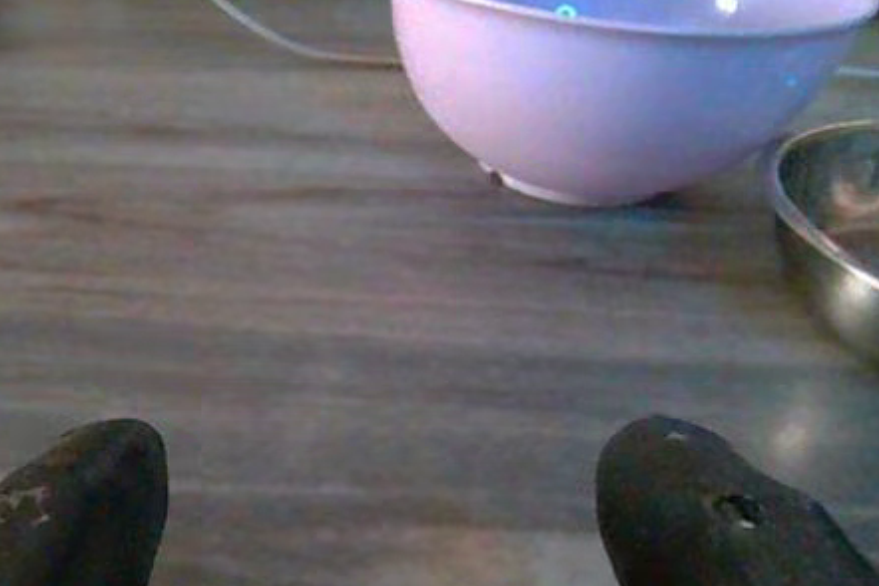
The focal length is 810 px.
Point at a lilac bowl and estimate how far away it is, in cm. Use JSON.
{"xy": [616, 62], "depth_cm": 20.6}
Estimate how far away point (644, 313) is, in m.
0.236
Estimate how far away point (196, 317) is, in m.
0.229
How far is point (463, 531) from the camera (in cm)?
17.1
